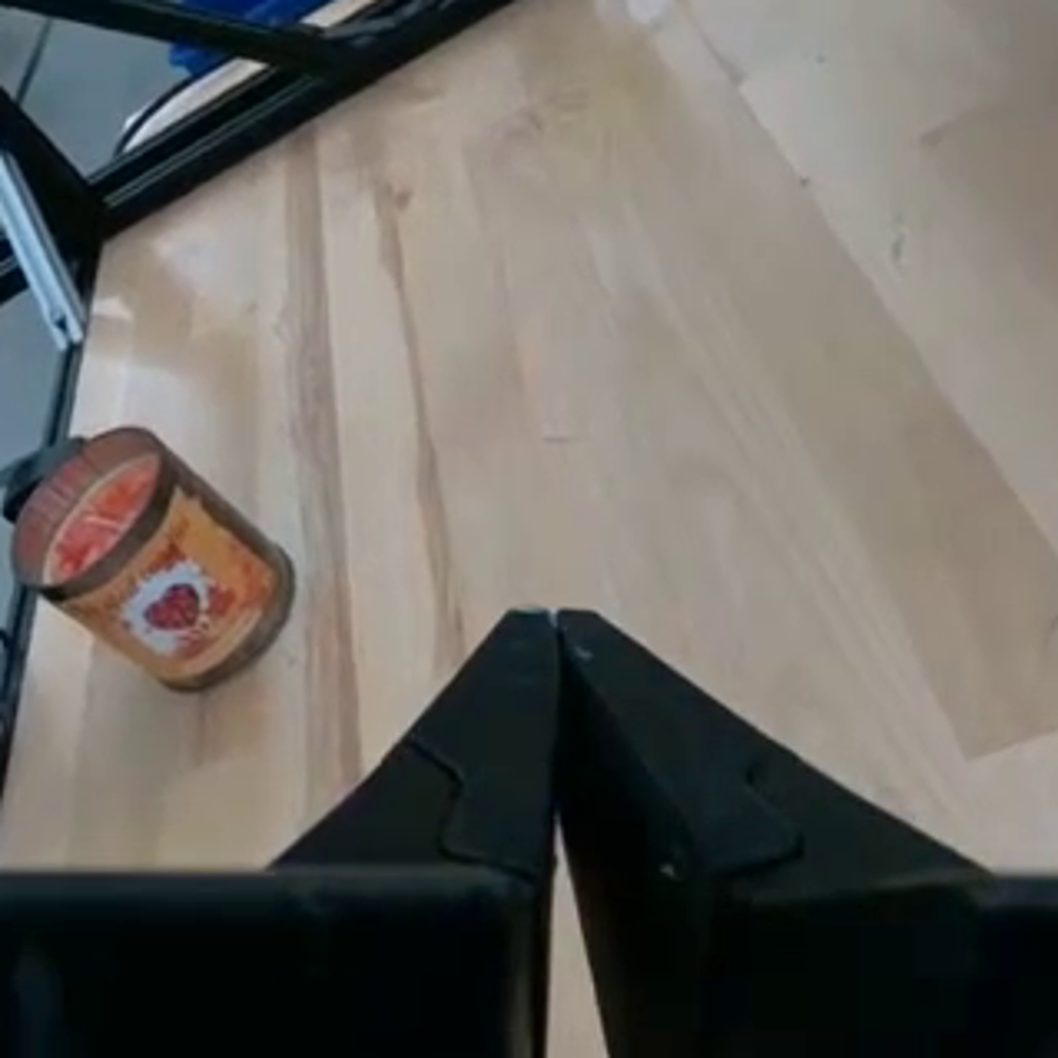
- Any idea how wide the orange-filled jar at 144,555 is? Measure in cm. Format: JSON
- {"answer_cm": 7.1}
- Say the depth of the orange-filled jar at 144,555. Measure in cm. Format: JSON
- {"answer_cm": 40.1}
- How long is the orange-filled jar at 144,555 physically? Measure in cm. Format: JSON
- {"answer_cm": 11.4}
